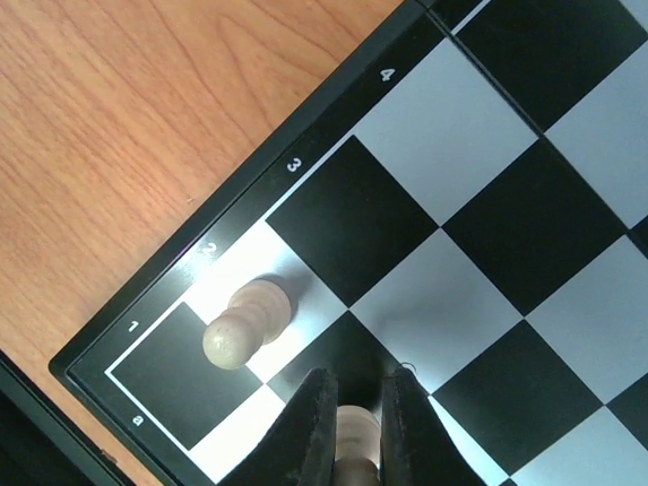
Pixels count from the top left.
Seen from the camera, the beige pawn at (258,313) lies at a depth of 10 centimetres.
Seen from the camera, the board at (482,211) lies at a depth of 11 centimetres.
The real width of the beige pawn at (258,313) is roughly 1 centimetre.
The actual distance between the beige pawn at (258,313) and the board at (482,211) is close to 6 centimetres.
